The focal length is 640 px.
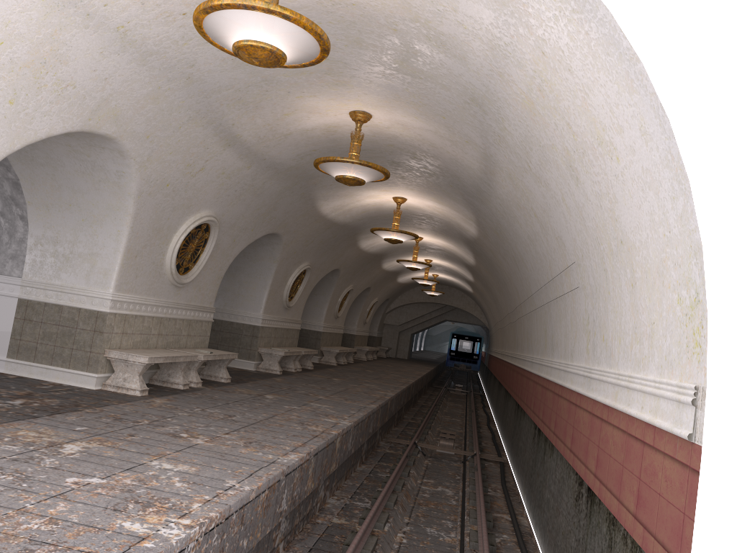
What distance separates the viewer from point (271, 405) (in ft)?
29.3

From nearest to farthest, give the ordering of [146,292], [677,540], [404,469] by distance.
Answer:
[677,540] < [146,292] < [404,469]

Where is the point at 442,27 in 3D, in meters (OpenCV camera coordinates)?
(0.60, -2.02, 5.16)

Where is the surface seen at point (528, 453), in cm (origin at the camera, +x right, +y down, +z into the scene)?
(258, 286, 1029)

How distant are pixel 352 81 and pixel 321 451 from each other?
4.12 metres

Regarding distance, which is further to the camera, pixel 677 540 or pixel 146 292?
pixel 146 292

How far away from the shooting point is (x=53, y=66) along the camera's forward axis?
547cm

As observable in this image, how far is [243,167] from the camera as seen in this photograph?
30.6ft

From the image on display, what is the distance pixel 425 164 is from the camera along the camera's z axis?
996cm

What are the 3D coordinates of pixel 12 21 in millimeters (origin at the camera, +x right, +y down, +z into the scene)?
(-2707, -1940, 4854)

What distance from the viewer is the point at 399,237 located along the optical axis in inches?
504

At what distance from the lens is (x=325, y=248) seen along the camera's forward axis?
52.1 feet

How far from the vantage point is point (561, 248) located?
6.64 metres

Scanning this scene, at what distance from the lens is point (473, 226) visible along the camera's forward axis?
1259cm

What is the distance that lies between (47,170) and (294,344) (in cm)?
978

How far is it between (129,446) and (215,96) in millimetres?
3964

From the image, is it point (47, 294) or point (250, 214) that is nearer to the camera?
point (47, 294)

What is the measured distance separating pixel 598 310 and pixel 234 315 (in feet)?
32.9

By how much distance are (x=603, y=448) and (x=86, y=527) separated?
11.6 ft

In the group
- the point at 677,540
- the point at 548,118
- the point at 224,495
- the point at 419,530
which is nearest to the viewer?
the point at 677,540

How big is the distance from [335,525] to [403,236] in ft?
21.8

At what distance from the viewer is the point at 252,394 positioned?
32.1ft

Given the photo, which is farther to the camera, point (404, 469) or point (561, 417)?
point (404, 469)
